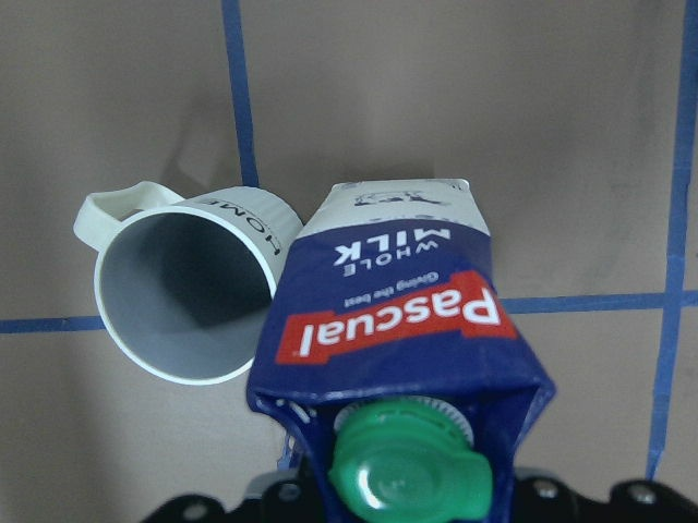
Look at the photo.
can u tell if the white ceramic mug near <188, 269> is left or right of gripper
Left
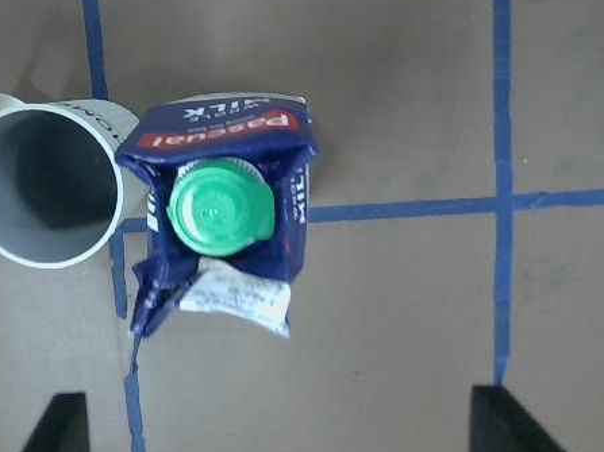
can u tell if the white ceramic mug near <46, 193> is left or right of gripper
Left
